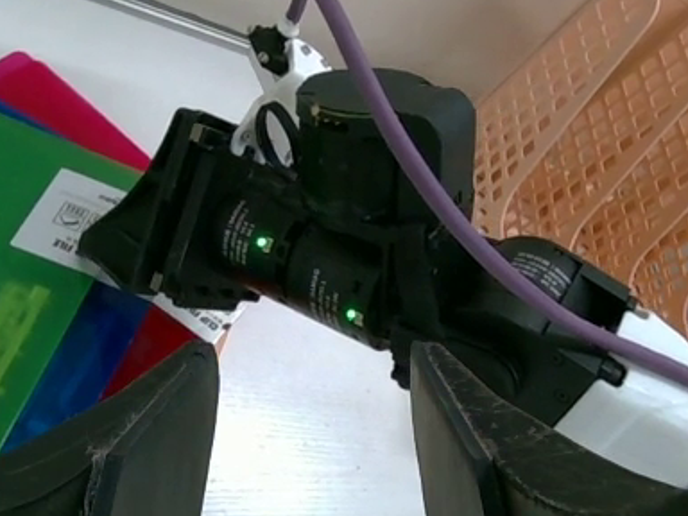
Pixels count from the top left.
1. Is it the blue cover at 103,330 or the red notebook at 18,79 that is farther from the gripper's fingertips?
The red notebook
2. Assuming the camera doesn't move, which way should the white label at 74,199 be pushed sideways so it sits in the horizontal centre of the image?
Right
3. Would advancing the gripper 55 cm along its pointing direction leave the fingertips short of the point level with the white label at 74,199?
No
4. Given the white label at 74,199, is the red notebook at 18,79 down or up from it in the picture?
Up
